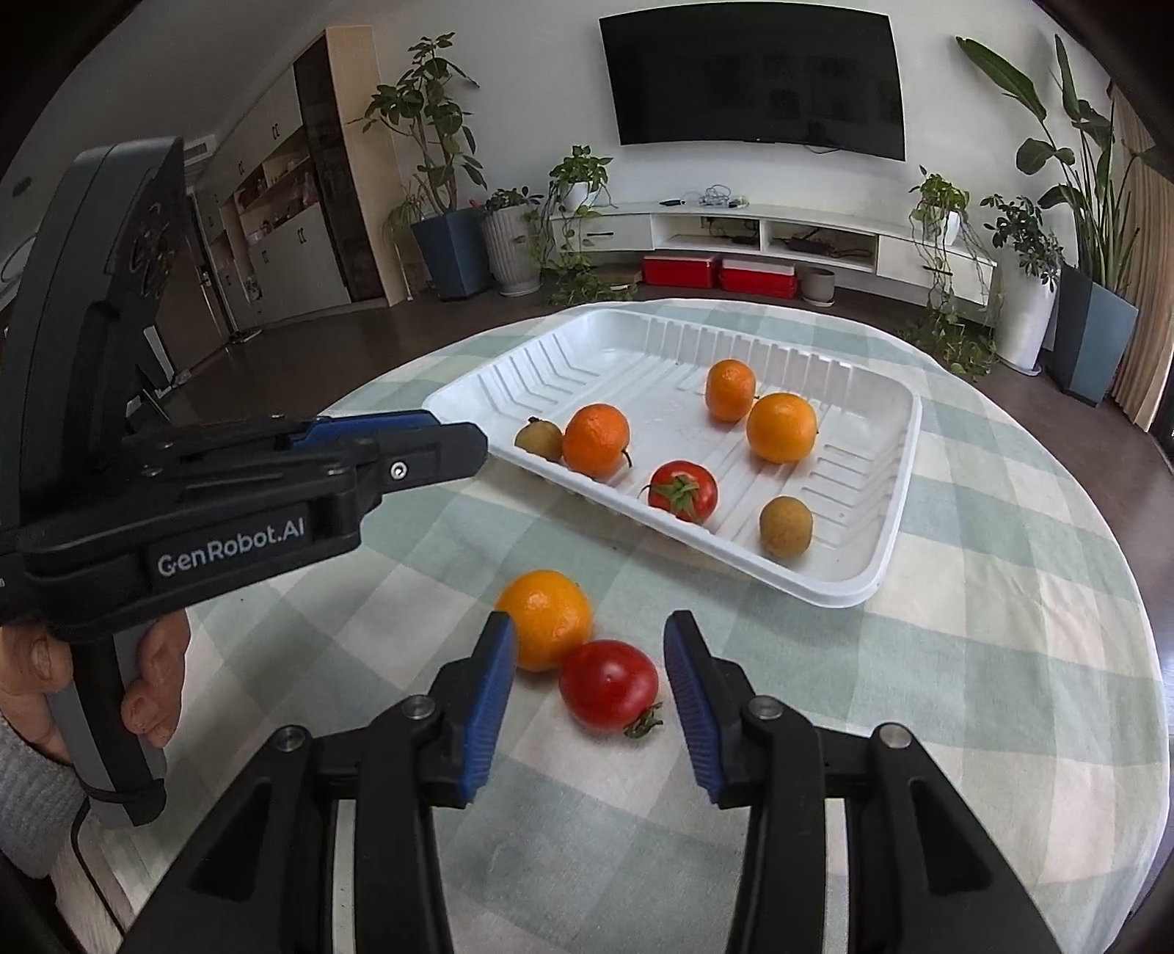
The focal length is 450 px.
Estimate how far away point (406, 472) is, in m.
0.124
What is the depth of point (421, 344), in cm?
193.7
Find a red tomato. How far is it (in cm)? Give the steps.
Location: (682, 488)
Endpoints: (652, 474), (716, 504)
Size in pixels = sqrt((716 - 652)^2 + (504 - 474)^2) = 71 px
True size: about 3.1 cm
Distance from the camera = focal length * true size / size in pixels = 450 * 3.1 / 71 = 19.6 cm
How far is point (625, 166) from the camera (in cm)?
175.1
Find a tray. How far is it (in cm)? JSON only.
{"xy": [646, 365], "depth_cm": 33.8}
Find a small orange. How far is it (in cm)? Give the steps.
Location: (548, 607)
Endpoints: (529, 573), (563, 658)
Size in pixels = sqrt((563 - 529)^2 + (658 - 573)^2) = 92 px
True size: about 3.3 cm
Distance from the camera = focal length * true size / size in pixels = 450 * 3.3 / 92 = 16.1 cm
